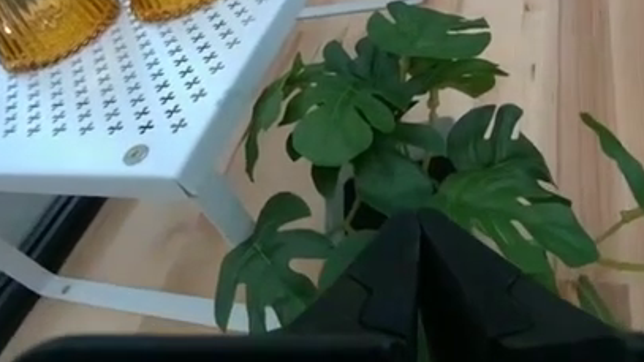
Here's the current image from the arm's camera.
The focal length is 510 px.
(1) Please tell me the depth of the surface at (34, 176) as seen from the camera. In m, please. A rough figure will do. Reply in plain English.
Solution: From the viewpoint of this photo, the surface at (34, 176) is 0.21 m away.
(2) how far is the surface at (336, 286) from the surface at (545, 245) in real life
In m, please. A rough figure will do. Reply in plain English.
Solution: The actual distance between the surface at (545, 245) and the surface at (336, 286) is close to 0.11 m.
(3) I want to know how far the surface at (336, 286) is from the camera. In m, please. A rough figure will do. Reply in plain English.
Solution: The surface at (336, 286) lies at roughly 0.07 m from the camera.
